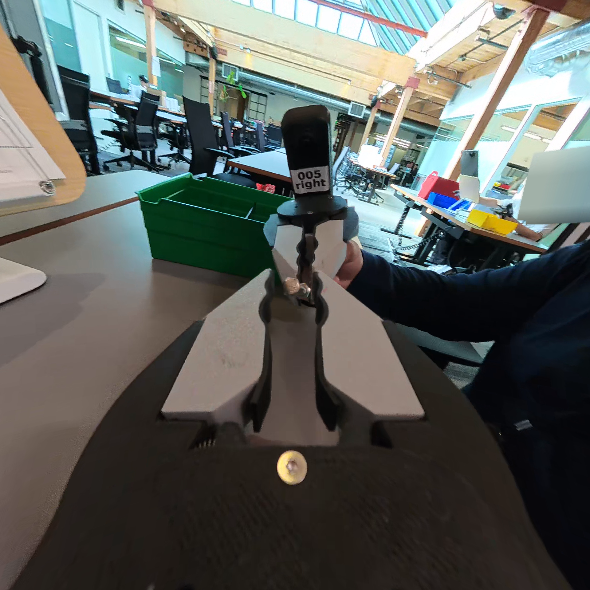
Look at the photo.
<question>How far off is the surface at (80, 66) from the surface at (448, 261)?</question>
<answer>25.0 ft</answer>
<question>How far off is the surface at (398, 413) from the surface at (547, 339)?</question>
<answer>1.2 ft</answer>
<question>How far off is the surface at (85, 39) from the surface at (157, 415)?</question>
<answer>26.8 ft</answer>
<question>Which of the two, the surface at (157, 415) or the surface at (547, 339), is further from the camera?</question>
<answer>the surface at (547, 339)</answer>
